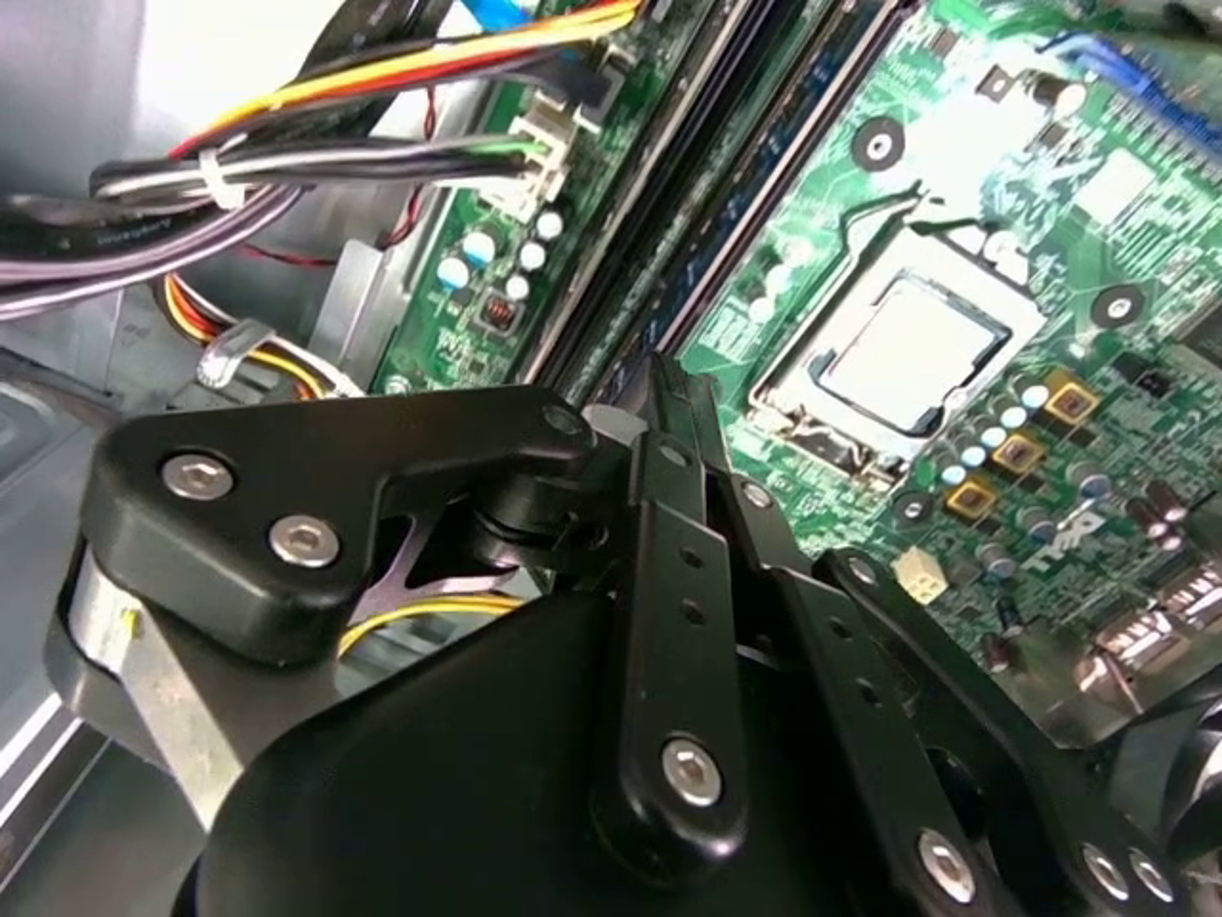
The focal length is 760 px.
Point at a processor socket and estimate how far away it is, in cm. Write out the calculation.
Position in the image: (919, 323)
Edges: (836, 465), (960, 248)
Span in the image = sqrt((960 - 836)**2 + (465 - 248)**2) = 250 px
Real span ~ 6.7 cm
Distance = focal length * real span / span in the image = 760 * 6.7 / 250 = 20.4 cm
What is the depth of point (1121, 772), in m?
0.192
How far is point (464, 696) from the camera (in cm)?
7.0
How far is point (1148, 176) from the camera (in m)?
0.169
